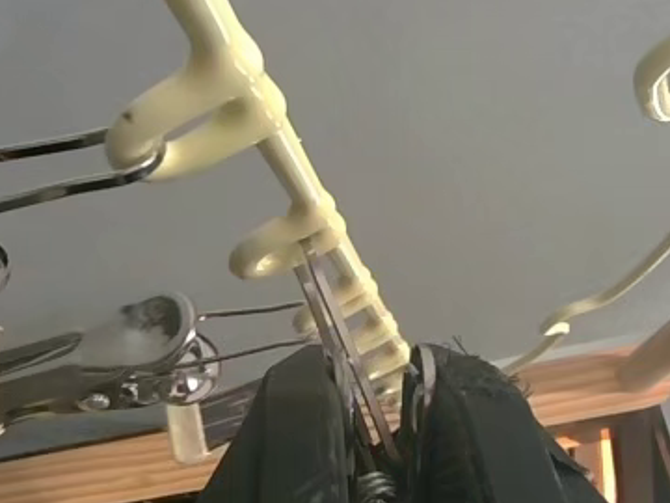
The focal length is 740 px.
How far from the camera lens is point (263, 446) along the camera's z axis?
0.073 m

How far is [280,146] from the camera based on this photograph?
0.285 ft

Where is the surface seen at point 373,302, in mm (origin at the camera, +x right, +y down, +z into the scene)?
(5, 7, 105)

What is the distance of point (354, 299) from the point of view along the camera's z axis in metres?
0.102

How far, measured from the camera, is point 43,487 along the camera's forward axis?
0.518 meters

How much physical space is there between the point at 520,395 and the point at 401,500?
2.1 centimetres

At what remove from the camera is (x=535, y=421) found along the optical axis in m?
0.077

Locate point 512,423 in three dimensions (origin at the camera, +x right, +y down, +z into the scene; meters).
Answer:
(0.018, 0.018, 0.076)

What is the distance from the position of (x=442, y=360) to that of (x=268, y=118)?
3.5cm

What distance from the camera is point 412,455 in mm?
88

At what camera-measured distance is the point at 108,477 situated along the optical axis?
20.27 inches

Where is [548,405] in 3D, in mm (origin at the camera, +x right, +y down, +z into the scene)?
(142, 103, 488)

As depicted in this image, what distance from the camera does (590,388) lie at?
1.680ft

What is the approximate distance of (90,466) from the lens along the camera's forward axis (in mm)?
518
